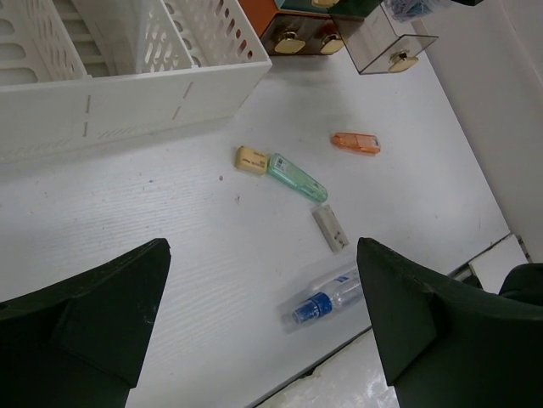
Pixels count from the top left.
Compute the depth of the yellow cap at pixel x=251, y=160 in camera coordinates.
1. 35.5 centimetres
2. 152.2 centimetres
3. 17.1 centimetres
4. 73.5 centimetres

1. 35.5 centimetres

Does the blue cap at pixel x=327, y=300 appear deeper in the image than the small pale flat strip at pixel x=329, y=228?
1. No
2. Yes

1. No

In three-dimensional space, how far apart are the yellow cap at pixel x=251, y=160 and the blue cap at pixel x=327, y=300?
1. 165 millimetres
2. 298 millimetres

1. 165 millimetres

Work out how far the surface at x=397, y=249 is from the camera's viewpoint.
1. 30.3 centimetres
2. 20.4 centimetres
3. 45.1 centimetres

3. 45.1 centimetres

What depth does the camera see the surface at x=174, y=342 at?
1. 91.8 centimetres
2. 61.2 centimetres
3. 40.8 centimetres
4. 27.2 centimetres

4. 27.2 centimetres

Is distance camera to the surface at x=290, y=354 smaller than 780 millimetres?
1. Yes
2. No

1. Yes

